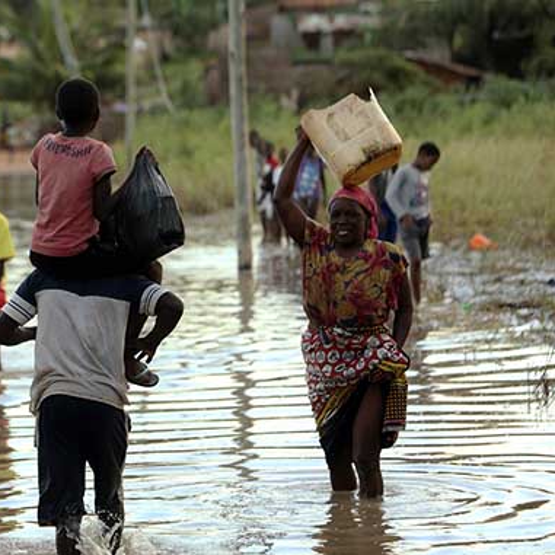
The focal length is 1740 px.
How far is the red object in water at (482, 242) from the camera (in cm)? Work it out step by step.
Edge pixels: (468, 242), (493, 242)
Physical size: about 29.4 cm
Size in the image = 493 - 468 = 25 px
Depth = focal length * physical size / size in the image = 1740 * 29.4 / 25 = 2046.2 cm
